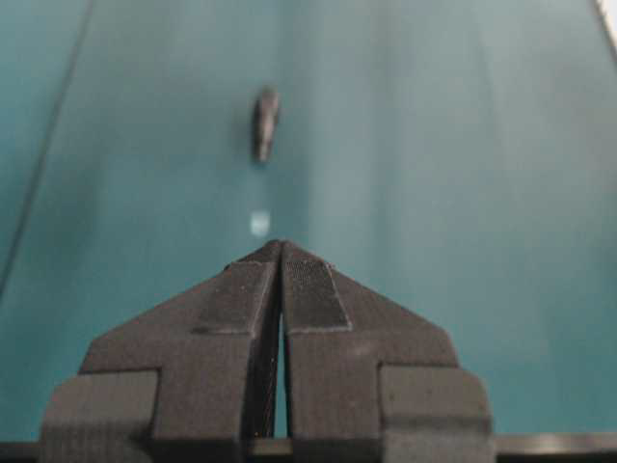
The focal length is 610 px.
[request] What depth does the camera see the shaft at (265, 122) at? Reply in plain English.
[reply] The camera sees the shaft at (265, 122) at a depth of 45.4 centimetres.
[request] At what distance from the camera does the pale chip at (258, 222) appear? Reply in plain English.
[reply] The pale chip at (258, 222) lies at roughly 41.4 centimetres from the camera.
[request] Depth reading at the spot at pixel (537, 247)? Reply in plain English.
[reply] Seen from the camera, the spot at pixel (537, 247) lies at a depth of 43.2 centimetres.
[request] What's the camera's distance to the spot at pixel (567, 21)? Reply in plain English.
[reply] Looking through the camera, the spot at pixel (567, 21) is about 58.8 centimetres away.
